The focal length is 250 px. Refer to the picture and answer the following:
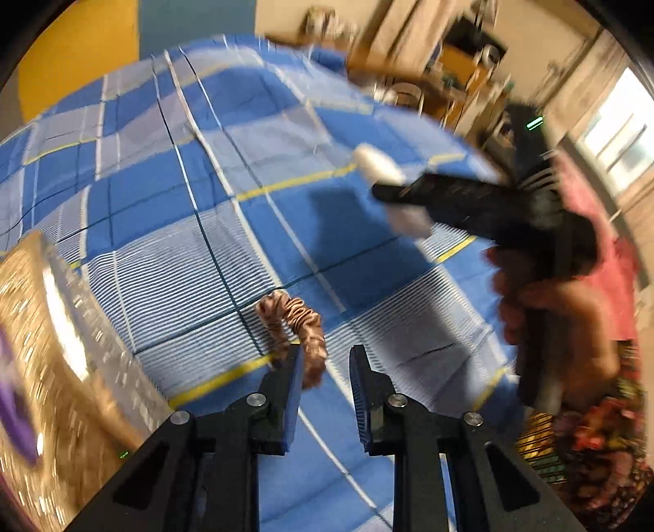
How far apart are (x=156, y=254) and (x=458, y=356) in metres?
0.320

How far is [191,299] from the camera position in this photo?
0.192 m

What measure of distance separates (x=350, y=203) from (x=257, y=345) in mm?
198

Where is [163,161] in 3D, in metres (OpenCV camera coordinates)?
(-0.211, -0.162, 0.249)

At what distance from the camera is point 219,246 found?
22.2 centimetres

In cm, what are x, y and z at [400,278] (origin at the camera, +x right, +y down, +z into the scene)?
(8.1, -0.8, 26.1)

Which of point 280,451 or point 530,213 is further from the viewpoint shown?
point 530,213

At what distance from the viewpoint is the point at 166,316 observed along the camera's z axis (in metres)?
0.180

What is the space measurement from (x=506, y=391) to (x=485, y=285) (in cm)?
14.6

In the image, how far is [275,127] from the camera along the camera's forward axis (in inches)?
12.92

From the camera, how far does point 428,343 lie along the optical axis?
23.2 centimetres

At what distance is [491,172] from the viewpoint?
498 mm

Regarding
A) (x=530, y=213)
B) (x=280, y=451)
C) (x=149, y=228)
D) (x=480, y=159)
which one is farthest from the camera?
(x=480, y=159)

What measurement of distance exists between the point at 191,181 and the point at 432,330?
31.5cm

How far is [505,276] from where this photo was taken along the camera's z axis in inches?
6.68

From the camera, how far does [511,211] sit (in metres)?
0.144

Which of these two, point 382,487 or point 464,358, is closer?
point 382,487
